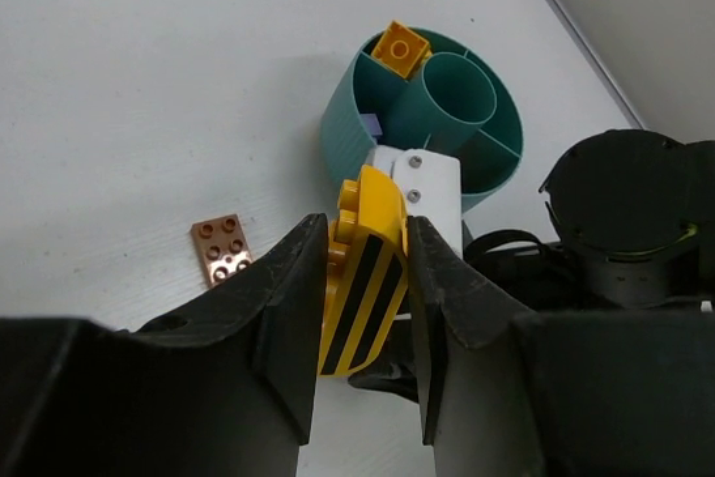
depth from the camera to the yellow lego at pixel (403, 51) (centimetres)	38.0
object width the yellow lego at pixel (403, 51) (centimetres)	3.6
